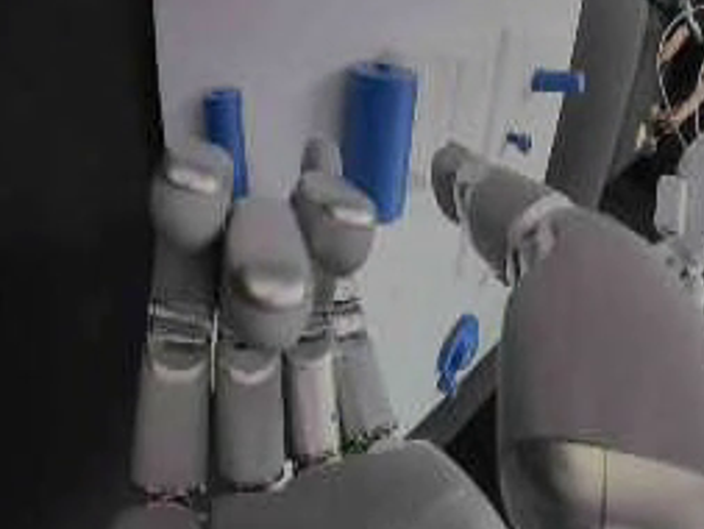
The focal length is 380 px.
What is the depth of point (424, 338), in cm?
33.3
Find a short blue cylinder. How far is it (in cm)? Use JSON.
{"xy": [382, 98], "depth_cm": 16.2}
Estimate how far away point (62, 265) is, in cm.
10.8
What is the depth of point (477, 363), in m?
0.488
